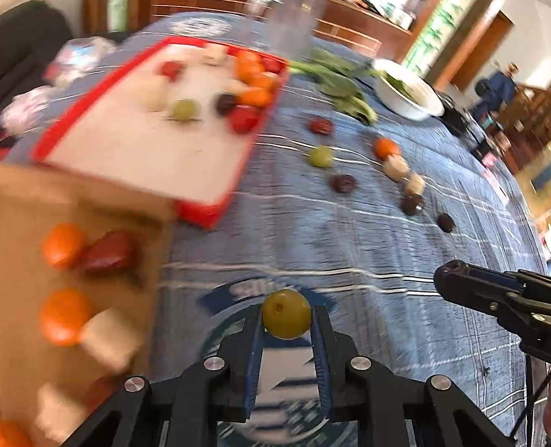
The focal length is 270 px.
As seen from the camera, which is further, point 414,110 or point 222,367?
point 414,110

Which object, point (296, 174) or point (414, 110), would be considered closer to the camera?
point (296, 174)

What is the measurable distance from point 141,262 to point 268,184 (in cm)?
12.9

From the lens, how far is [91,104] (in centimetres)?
23.0

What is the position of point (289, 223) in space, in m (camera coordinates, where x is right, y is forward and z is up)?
(0.012, 0.226, 0.000)

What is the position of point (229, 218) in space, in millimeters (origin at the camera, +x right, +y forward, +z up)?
(-37, 215, 4)

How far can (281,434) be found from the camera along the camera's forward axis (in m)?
0.136

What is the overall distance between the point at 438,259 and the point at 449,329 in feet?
0.262

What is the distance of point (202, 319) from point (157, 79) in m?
0.248

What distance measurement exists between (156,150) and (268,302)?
194mm

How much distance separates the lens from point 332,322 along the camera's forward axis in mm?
189

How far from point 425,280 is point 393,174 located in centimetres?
13.2

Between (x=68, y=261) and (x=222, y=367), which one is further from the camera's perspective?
(x=68, y=261)

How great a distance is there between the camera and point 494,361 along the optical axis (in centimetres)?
19.9

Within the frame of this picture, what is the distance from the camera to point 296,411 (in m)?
0.147

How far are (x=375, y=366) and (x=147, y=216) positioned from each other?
171 mm

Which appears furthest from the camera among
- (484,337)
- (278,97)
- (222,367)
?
(278,97)

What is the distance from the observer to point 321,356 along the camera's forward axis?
0.270 feet

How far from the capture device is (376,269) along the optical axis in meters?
0.224

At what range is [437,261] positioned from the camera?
0.253 m

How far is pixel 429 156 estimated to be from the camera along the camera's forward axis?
351 millimetres

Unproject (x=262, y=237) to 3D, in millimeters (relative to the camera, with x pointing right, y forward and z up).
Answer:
(-10, 213, -11)

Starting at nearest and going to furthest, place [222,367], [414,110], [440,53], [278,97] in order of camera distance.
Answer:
[222,367] < [278,97] < [414,110] < [440,53]
